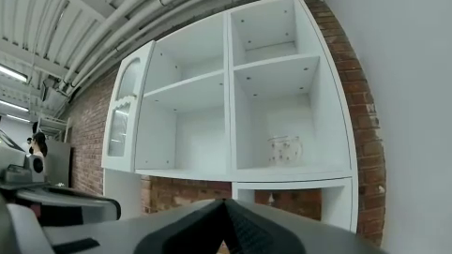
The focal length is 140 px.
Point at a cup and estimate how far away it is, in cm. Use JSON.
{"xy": [285, 150], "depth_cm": 53.3}
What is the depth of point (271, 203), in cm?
57.4
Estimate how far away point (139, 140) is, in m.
0.540
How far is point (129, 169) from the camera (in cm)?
48.8
